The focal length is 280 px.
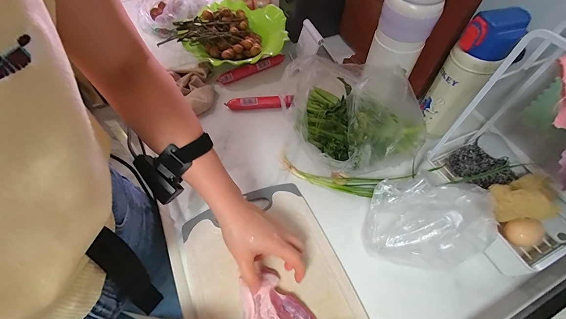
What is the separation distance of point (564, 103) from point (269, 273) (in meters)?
0.39

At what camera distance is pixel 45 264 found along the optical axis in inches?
8.23

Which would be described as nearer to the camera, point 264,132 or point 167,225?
point 167,225

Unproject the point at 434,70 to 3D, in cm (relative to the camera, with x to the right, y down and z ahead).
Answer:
(28.4, -16.7, 52.4)

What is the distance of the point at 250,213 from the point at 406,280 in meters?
0.24

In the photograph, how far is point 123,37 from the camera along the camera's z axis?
0.28 meters

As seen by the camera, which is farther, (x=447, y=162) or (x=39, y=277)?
(x=447, y=162)

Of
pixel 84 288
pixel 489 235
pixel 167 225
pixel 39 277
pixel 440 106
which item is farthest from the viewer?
pixel 440 106

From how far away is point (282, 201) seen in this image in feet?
1.55

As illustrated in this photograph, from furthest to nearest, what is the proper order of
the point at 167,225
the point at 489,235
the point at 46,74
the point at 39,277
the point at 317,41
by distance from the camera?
the point at 317,41 → the point at 167,225 → the point at 489,235 → the point at 39,277 → the point at 46,74

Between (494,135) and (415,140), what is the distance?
0.14 metres

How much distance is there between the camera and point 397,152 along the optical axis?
1.682 ft

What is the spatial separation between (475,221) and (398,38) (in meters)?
0.29

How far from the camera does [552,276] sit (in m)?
0.41

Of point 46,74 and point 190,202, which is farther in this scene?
point 190,202

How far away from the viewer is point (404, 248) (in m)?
0.41

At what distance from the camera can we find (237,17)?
2.305ft

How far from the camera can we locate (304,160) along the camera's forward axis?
52.6 cm

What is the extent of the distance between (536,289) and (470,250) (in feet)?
0.44

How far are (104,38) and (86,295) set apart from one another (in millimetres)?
260

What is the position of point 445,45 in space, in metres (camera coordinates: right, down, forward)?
(0.276, -0.193, 0.474)

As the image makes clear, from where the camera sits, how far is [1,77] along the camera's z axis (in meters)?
0.15

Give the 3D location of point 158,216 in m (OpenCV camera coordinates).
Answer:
(-0.211, 0.096, 0.472)
